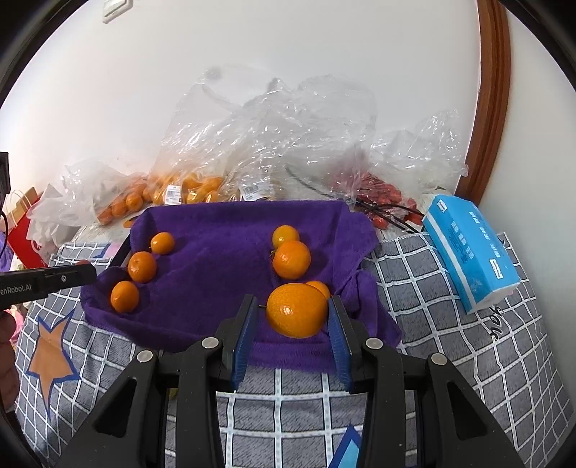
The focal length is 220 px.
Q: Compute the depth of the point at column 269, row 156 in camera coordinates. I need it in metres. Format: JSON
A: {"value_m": 0.298}
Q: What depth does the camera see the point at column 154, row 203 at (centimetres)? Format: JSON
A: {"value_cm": 38.7}
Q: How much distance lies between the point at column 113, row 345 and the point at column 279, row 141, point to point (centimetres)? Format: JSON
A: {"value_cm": 34.5}
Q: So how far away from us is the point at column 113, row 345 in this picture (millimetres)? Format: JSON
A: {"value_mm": 181}
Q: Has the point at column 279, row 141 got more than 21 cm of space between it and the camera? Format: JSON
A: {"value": true}
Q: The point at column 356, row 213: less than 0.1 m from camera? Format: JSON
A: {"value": false}
